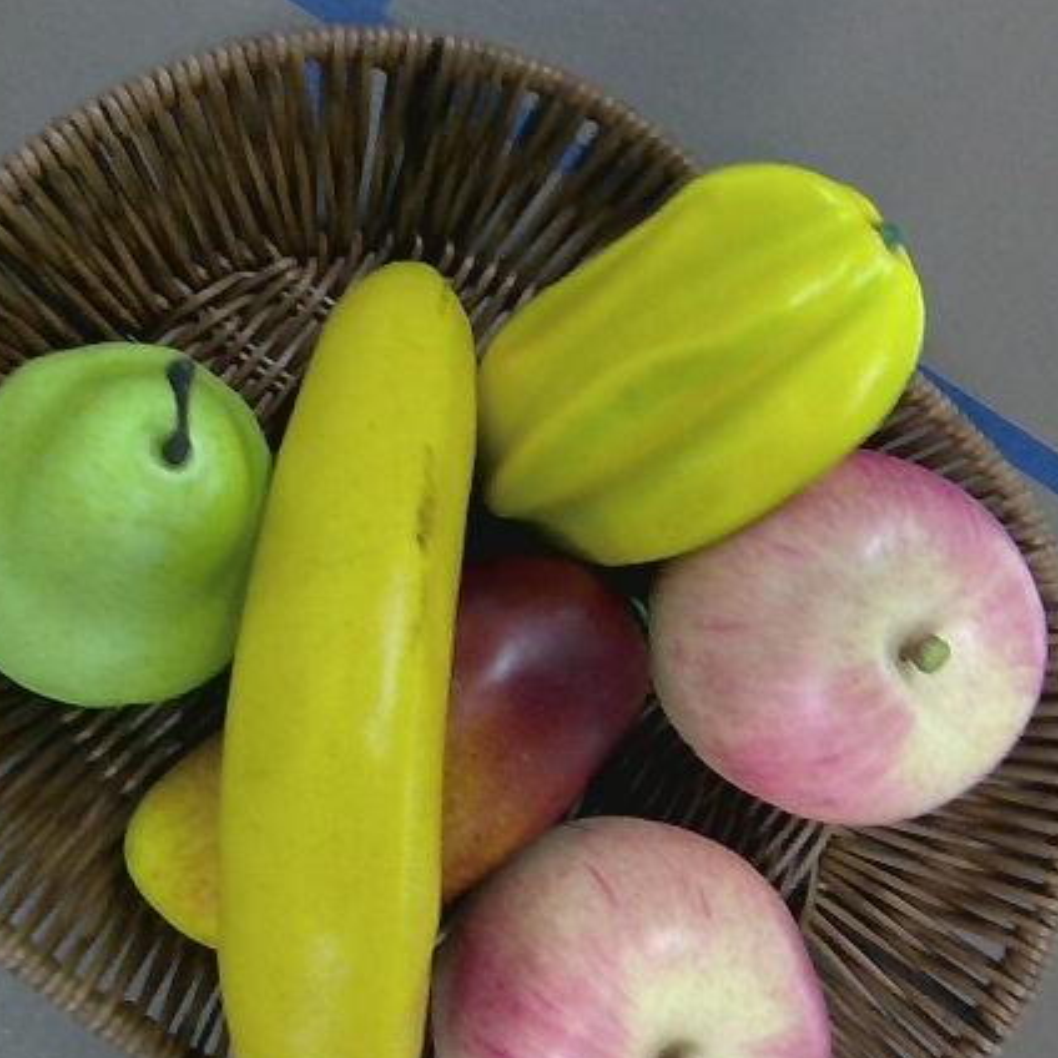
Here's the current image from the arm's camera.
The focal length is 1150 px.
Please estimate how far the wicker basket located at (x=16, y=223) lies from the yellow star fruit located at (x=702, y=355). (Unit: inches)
5.6 in

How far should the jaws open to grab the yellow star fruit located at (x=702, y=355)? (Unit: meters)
0.059 m

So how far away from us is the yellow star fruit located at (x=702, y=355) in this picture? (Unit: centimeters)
20.8 cm

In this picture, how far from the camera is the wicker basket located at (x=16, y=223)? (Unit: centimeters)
24.2 cm

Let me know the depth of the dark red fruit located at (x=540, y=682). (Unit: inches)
9.0 in

